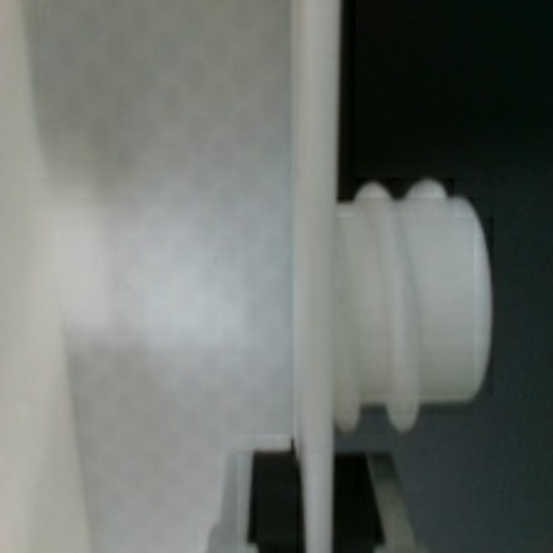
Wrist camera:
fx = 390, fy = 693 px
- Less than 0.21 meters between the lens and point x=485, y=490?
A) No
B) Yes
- B) Yes
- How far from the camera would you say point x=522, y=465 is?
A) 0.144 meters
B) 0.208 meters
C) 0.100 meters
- A) 0.144 meters
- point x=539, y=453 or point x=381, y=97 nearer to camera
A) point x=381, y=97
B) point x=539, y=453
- A) point x=381, y=97
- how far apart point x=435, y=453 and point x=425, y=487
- 0.009 meters.
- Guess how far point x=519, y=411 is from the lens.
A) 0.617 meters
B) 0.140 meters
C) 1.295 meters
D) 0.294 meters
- B) 0.140 meters
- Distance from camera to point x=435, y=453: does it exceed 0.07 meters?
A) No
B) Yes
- B) Yes
